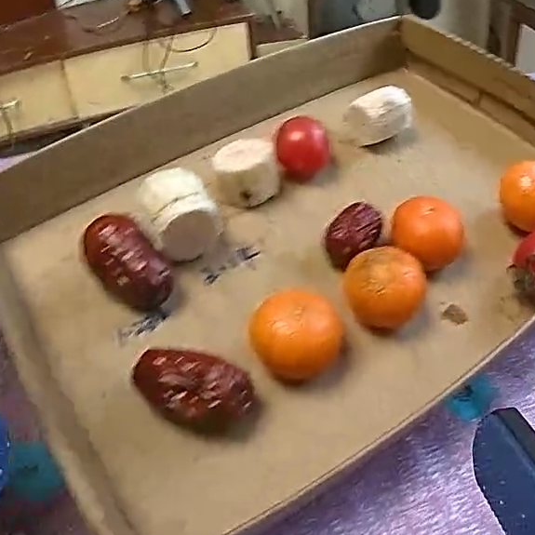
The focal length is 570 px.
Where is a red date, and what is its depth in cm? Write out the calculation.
Position in the image: (194, 390)
Edges: (132, 369), (252, 409)
Size in the image = √((252 − 132)² + (409 − 369)²) = 126 px
Physical size ≈ 4.5 cm
Distance from the camera = focal length × physical size ÷ size in the image = 570 × 4.5 ÷ 126 = 20.4 cm
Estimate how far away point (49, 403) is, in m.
0.178
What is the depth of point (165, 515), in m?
0.177
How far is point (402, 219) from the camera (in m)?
0.241
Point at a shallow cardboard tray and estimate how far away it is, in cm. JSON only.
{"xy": [164, 495], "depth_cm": 18.2}
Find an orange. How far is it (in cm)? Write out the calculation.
Position in the image: (298, 327)
Edges: (270, 297), (324, 370)
Size in the image = √((324 − 270)² + (370 − 297)²) = 91 px
Physical size ≈ 3.3 cm
Distance from the camera = focal length × physical size ÷ size in the image = 570 × 3.3 ÷ 91 = 20.7 cm
